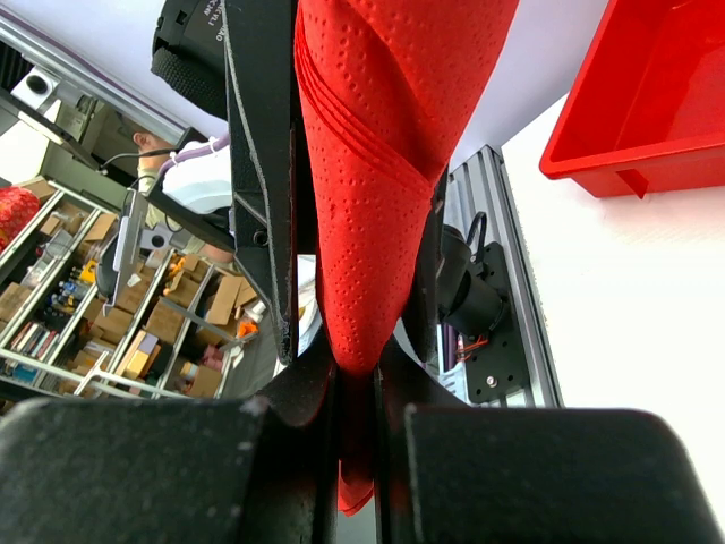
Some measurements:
The napkin seen at (385, 170) lies roughly 8.5 centimetres from the fingertips.
